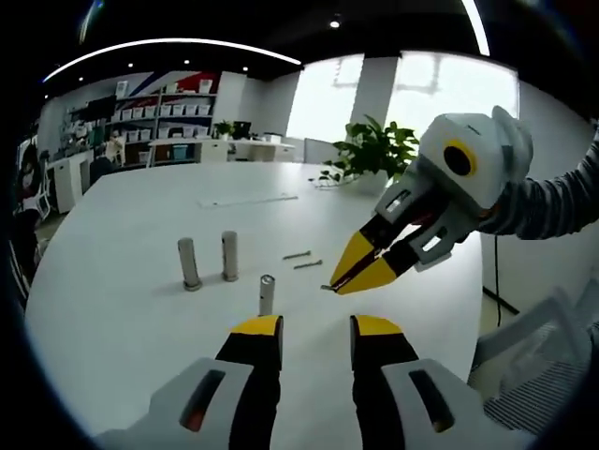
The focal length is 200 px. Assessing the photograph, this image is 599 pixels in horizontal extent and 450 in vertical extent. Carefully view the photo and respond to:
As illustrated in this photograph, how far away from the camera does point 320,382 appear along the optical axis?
0.476ft

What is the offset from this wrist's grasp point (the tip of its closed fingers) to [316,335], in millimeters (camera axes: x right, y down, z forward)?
(2, 57, 82)

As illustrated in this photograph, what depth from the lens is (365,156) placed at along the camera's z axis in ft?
2.601

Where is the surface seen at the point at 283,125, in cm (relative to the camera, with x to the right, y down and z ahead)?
(-70.8, -258.8, 438.9)

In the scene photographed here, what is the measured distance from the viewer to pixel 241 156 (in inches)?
152.57

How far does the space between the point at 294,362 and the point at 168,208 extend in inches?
16.98

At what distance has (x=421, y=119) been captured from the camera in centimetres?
205.2

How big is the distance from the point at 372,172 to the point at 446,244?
28.56 inches

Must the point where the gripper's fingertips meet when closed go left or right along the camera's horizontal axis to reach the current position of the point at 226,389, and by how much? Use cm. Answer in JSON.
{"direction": "left", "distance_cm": 3.0}

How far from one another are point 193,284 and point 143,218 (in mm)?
258

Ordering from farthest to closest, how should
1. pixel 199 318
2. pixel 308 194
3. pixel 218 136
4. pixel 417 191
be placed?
pixel 218 136 → pixel 308 194 → pixel 199 318 → pixel 417 191

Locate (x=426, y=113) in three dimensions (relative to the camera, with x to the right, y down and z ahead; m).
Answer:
(1.516, -1.536, 1.977)

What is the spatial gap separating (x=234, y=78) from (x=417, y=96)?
481.8 cm

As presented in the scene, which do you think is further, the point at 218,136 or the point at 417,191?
the point at 218,136

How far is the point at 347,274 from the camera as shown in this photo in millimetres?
151

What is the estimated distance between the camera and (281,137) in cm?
386.8

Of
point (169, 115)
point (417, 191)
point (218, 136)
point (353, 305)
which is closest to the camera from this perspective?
point (417, 191)

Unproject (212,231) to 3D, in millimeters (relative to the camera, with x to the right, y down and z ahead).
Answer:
(-187, 2, 343)

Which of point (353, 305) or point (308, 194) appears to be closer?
point (353, 305)

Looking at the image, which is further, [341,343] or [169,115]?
[169,115]

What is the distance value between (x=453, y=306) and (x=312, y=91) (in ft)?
15.054

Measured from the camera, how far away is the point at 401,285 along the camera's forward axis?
307 millimetres

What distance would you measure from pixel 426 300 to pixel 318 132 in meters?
3.894

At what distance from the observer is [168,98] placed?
3087mm

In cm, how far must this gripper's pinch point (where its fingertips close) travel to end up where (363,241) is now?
7.2

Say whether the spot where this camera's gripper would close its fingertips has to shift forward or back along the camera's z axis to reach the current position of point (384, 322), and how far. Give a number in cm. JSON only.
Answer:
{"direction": "back", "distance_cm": 2.4}

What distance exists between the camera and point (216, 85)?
3.830m
